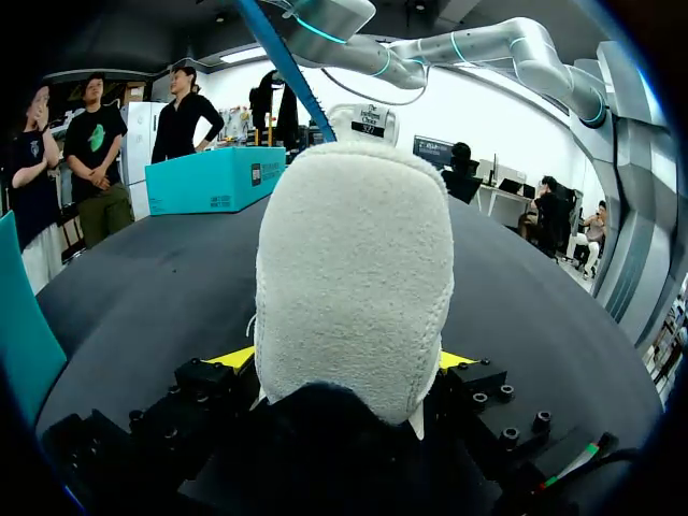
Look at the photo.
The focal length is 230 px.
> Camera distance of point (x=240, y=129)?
Around 2.698 m.
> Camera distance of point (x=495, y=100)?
Around 2.196 m.
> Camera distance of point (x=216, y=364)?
Around 0.070 m.
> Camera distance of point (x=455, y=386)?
Around 0.066 m.
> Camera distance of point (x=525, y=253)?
Around 0.333 m.
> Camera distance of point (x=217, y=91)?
Around 2.415 m.
